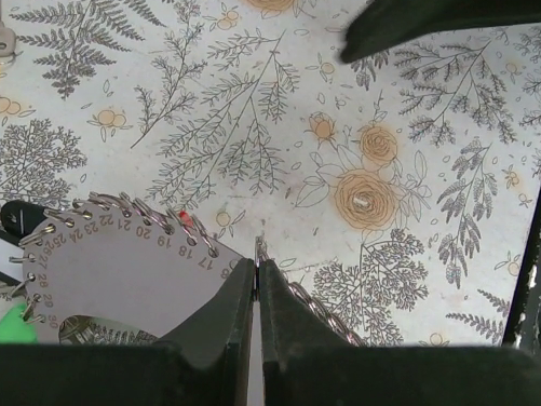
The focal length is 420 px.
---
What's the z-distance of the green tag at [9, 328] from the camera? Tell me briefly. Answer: From the viewpoint of this photo, the green tag at [9, 328] is 192 millimeters away.
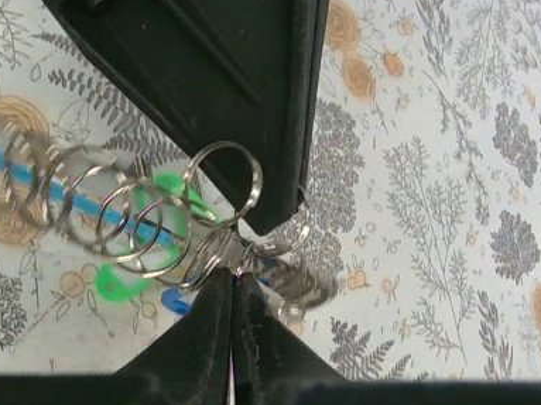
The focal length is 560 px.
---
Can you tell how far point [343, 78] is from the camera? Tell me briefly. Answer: The estimated depth of point [343, 78] from the camera is 386 millimeters.
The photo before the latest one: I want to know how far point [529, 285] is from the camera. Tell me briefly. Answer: From the lens, point [529, 285] is about 260 millimeters away.
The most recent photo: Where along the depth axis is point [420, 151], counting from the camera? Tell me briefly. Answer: In camera coordinates, point [420, 151] has a depth of 415 millimeters.
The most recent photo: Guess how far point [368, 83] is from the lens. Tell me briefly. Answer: Point [368, 83] is at a depth of 398 millimeters.
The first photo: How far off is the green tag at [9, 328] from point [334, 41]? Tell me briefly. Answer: The estimated distance from the green tag at [9, 328] to point [334, 41] is 264 millimeters.
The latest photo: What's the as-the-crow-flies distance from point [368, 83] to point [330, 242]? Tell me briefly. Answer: Straight-line distance, point [368, 83] to point [330, 242]: 121 millimeters.
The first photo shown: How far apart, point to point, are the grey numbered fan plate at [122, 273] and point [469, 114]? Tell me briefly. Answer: The distance of the grey numbered fan plate at [122, 273] from point [469, 114] is about 254 millimeters.
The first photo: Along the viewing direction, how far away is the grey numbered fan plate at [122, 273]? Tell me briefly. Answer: The camera is separated from the grey numbered fan plate at [122, 273] by 184 millimeters.
